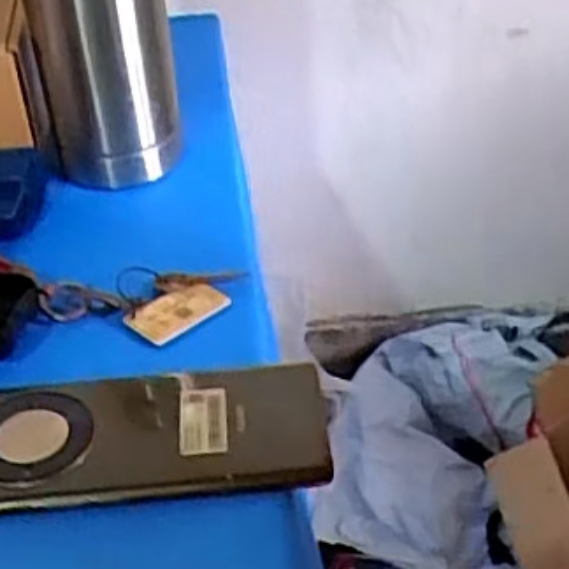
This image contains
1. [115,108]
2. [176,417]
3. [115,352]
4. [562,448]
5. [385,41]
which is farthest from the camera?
[562,448]

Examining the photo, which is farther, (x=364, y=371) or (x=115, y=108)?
(x=364, y=371)

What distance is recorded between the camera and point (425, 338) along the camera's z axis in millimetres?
992

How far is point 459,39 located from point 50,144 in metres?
0.42

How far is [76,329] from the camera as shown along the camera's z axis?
19.75 inches

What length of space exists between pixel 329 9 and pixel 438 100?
0.17m

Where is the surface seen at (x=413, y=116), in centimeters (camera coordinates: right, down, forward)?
(12.2, -15.7, 95.9)

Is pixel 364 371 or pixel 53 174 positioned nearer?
pixel 53 174

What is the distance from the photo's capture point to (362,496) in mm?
959

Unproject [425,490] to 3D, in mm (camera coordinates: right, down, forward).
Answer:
(140, 205, 974)

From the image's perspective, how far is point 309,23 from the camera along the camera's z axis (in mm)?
832

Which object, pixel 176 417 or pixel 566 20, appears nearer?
pixel 176 417

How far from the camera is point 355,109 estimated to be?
93.5 cm

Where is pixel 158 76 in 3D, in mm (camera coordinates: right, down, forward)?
(-73, -120, 593)

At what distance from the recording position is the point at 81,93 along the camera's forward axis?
58.6 cm

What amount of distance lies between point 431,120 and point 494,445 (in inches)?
13.14

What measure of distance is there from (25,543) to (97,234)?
9.66 inches

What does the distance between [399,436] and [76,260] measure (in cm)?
49.5

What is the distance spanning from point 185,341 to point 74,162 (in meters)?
0.17

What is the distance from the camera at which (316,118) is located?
94.1 centimetres

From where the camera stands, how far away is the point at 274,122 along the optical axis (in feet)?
3.11

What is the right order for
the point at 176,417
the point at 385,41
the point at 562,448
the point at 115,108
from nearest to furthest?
the point at 176,417 < the point at 115,108 < the point at 385,41 < the point at 562,448

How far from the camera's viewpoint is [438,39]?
0.88 m
